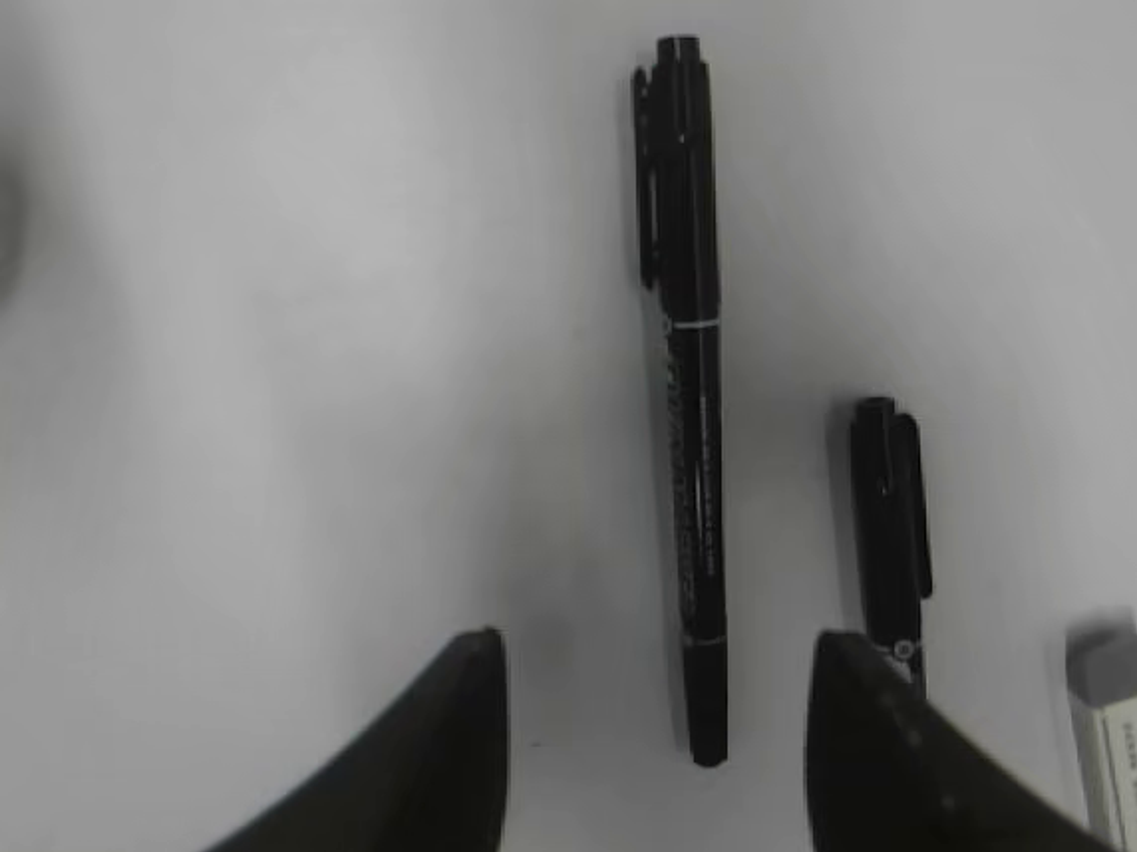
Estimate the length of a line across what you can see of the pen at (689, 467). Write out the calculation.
Physical span ≈ 13.9 cm
Edge pixels: (668, 38), (704, 766)
Apparent span = sqrt((704 - 668)^2 + (766 - 38)^2) = 729 px
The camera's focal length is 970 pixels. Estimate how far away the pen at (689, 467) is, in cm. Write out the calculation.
Distance from the camera = focal length * physical span / apparent span = 970 * 13.9 / 729 = 18.5 cm
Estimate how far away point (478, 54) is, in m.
0.17
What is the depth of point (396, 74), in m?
0.17
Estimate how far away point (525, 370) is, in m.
0.18
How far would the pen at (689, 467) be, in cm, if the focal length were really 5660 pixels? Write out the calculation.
Distance from the camera = focal length * physical span / apparent span = 5660 * 13.9 / 729 = 107.9 cm
